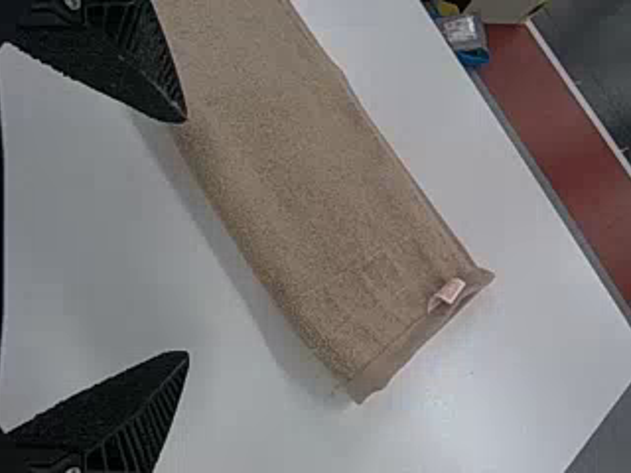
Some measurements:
Question: The point at (x=259, y=48) closer than the point at (x=34, y=401)? (Y/N)
Answer: N

Question: Which of the point at (x=478, y=192) and the point at (x=576, y=93) is the camera farther from?
Answer: point at (x=576, y=93)

Question: The point at (x=582, y=233) is less than 800 mm from camera, true? (Y/N)
Answer: N

Question: Find the distance between the point at (x=509, y=207) and the camera. Give it in millimeters. Leave out the unit.
Answer: 398

Question: distance from camera to the point at (x=584, y=160)? Give it in millimeters. Leave out the unit.
Answer: 2166

Question: Estimate, in the real 3D scene, the distance from the point at (x=478, y=192) to the point at (x=584, y=160). Give it in millimeters. Leave out the unit.
Answer: 2237

